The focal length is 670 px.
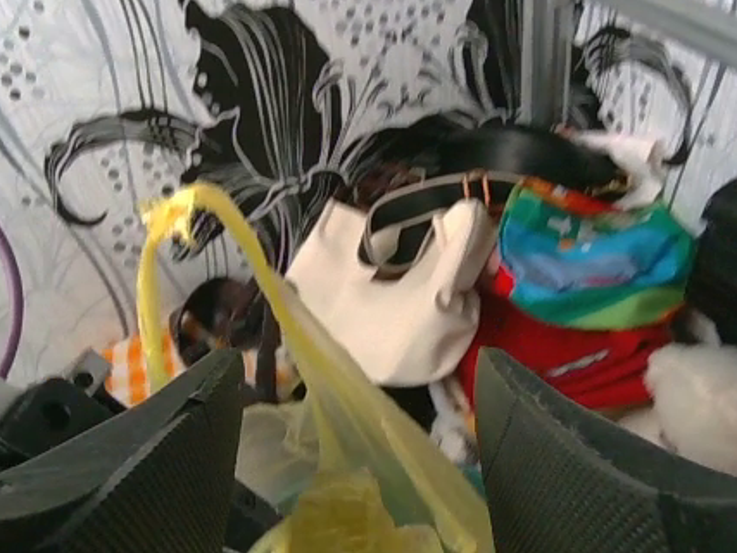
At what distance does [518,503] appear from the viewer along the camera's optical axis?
0.106 meters

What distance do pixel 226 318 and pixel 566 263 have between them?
1.376 feet

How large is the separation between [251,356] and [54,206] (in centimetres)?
28.8

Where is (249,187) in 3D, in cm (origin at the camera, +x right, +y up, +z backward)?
(-14.9, 11.1, -83.8)

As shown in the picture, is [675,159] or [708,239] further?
[675,159]

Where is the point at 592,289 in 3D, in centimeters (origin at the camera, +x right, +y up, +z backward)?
(23.1, -1.3, -69.5)

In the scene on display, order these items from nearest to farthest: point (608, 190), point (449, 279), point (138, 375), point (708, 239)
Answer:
point (708, 239) → point (449, 279) → point (608, 190) → point (138, 375)

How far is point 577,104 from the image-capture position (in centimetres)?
84.5

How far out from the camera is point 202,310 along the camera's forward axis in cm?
86.6

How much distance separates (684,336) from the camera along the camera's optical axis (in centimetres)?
74.7

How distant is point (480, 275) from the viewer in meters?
0.727

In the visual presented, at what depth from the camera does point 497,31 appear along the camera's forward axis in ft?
2.712

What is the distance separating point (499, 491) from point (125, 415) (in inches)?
2.58

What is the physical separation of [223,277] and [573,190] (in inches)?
17.66

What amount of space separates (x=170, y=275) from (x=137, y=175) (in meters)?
0.152

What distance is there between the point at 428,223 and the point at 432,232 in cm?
1.1

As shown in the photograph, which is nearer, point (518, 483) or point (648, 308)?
point (518, 483)

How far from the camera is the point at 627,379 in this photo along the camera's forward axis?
0.662 meters

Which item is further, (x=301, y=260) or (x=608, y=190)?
(x=301, y=260)

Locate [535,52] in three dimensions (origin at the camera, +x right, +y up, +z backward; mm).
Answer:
(210, 280, -843)

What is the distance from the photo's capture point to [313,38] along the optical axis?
2.453 feet

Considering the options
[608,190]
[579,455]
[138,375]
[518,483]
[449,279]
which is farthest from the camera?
[138,375]

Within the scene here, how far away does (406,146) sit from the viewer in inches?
34.78
